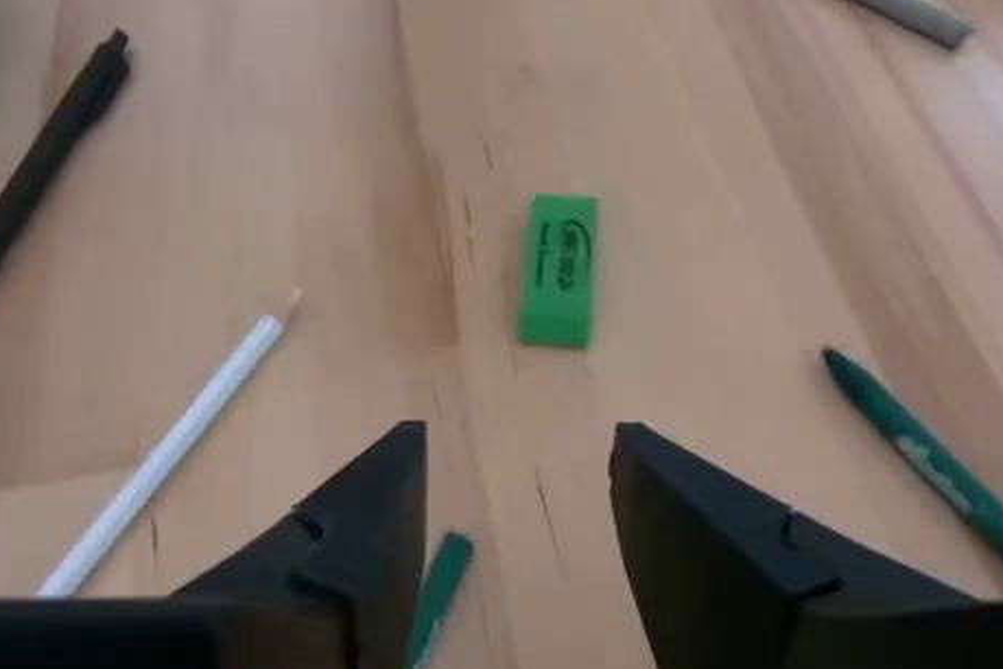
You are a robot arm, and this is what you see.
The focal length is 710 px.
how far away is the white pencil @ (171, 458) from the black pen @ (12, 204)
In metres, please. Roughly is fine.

~0.11 meters

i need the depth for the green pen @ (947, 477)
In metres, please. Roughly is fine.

The camera is 0.17 meters from the green pen @ (947, 477).

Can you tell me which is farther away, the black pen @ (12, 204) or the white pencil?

The black pen is farther.

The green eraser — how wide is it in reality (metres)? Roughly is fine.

0.02 meters or so.

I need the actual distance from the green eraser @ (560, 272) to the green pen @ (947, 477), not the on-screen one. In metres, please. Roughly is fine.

Looks like 0.11 meters.

